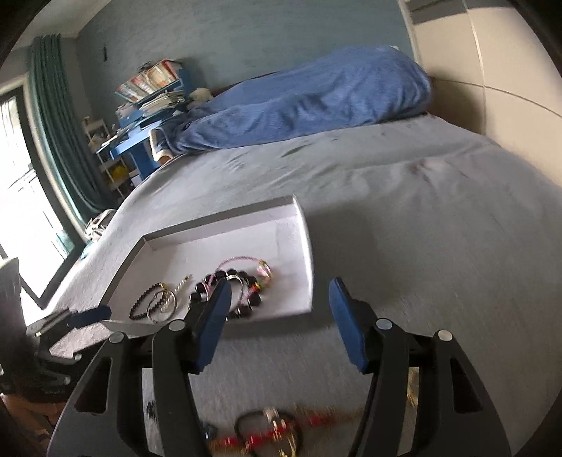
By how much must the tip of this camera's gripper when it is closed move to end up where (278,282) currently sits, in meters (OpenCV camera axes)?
(-0.001, 0.020, 0.105)

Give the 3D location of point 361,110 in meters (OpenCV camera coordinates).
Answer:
(0.339, -0.488, 0.732)

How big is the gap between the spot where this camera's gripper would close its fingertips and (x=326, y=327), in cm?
8.0

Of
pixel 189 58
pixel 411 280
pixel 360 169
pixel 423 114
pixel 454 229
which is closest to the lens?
pixel 411 280

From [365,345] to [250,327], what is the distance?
124mm

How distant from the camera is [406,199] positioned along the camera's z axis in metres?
0.289

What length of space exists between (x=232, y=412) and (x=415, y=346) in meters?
0.151

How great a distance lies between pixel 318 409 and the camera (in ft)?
0.386

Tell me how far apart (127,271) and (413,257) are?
413 mm

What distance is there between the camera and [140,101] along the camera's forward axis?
1285 millimetres

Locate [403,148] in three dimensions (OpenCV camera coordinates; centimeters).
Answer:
(31.9, -20.9, 45.6)

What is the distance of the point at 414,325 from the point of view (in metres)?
0.147

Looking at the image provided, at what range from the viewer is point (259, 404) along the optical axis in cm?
13.1

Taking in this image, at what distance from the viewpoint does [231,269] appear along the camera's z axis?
24.8 cm

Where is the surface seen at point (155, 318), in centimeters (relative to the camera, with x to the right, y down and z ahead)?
(-15.7, 11.2, 22.8)

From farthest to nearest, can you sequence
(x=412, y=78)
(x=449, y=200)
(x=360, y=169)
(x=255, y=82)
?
(x=255, y=82) > (x=412, y=78) > (x=360, y=169) > (x=449, y=200)

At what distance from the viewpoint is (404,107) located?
661 mm

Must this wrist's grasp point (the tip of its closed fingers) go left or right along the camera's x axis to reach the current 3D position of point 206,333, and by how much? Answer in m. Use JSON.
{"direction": "left", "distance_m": 0.030}

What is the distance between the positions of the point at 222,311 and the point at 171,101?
1.426 meters

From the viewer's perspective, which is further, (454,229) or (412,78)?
(412,78)

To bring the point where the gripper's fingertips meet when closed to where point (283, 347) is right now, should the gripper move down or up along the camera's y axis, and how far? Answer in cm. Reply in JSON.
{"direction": "down", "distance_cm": 6.6}

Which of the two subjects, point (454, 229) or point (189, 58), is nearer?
point (454, 229)

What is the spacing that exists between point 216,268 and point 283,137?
2.456ft

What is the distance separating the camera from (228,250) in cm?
30.2

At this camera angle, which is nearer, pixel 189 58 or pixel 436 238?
pixel 436 238

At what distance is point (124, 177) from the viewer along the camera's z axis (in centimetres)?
178.6

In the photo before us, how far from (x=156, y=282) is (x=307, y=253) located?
0.759 feet
